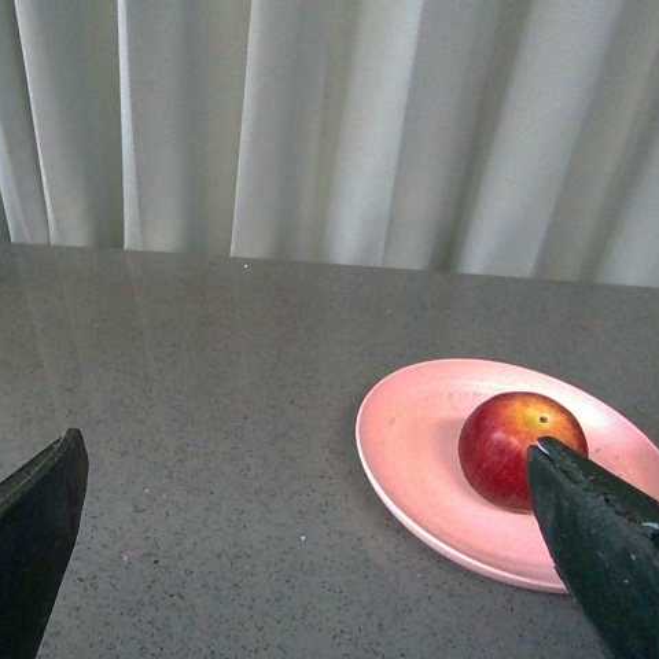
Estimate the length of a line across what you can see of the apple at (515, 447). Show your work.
True size ≈ 8.1 cm
Edges: (473, 489), (559, 405)
Apparent size = sqrt((559 - 473)^2 + (489 - 405)^2) = 120 px
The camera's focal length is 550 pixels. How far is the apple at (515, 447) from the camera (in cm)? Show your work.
Distance = focal length * true size / apparent size = 550 * 8.1 / 120 = 37.1 cm
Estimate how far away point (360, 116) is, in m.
0.63
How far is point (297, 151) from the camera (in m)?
0.67
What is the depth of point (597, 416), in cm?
44.3
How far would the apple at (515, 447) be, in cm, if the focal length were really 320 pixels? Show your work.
Distance = focal length * true size / apparent size = 320 * 8.1 / 120 = 21.6 cm
